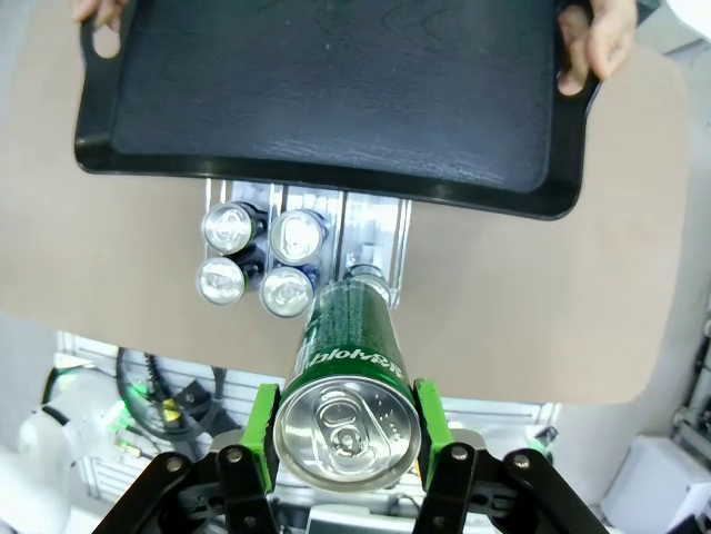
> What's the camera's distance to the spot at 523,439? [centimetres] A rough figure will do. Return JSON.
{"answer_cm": 70}
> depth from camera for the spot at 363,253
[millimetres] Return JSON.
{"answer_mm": 509}
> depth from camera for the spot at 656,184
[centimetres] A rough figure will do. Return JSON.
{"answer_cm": 50}
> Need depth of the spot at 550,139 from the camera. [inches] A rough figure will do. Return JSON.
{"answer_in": 11}
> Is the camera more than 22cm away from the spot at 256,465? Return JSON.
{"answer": false}
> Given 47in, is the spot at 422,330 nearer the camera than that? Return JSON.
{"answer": true}
